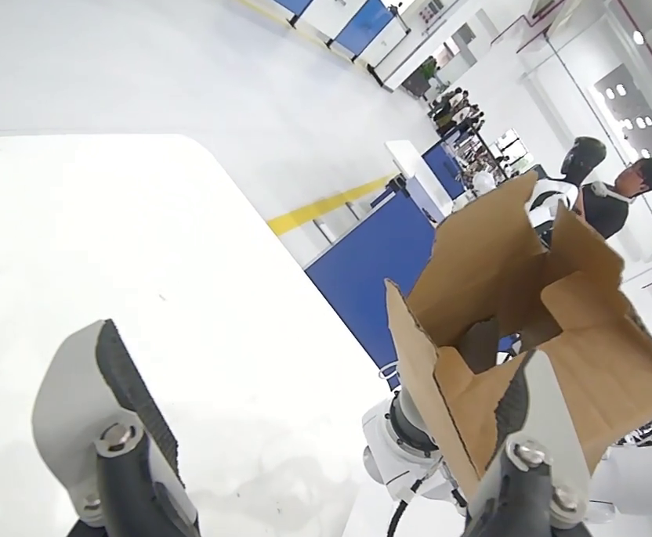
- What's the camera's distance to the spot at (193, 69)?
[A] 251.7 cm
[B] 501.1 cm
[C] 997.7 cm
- [A] 251.7 cm
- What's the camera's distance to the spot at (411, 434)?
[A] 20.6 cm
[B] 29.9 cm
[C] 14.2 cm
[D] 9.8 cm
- [B] 29.9 cm
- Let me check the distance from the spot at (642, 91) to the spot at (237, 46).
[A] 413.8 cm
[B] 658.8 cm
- [B] 658.8 cm
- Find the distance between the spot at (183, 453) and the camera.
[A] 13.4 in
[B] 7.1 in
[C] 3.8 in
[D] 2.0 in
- [A] 13.4 in
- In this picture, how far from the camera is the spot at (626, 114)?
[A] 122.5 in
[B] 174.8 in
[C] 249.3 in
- [C] 249.3 in
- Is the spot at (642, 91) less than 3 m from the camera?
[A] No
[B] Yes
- [A] No
